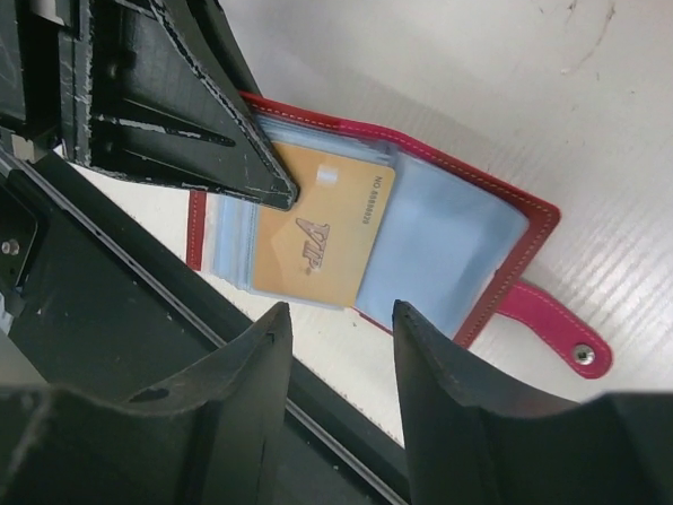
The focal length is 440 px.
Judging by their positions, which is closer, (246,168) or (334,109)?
(246,168)

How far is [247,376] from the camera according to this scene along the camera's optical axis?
3.32 inches

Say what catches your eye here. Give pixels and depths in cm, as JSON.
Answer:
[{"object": "gold rectangular plastic card", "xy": [323, 234], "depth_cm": 19.9}]

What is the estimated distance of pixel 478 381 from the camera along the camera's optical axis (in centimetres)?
8.1

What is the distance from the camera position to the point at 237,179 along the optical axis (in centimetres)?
17.9

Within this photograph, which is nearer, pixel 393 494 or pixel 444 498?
pixel 444 498

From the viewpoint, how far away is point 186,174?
0.584 ft

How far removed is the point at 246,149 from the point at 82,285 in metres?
0.239

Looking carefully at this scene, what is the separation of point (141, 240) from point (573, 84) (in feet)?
0.928

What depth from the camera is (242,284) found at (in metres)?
0.223

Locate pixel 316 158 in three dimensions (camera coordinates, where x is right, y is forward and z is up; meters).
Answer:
(-0.008, 0.180, 0.038)

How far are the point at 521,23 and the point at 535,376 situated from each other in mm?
172

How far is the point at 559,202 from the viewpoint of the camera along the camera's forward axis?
0.206 metres

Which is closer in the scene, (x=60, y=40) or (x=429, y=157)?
(x=60, y=40)

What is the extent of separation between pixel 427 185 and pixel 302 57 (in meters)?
0.126

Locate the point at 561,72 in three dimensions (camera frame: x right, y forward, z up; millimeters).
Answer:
(105, 203, 84)

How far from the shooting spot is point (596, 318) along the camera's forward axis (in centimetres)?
20.1

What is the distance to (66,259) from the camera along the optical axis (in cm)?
34.5
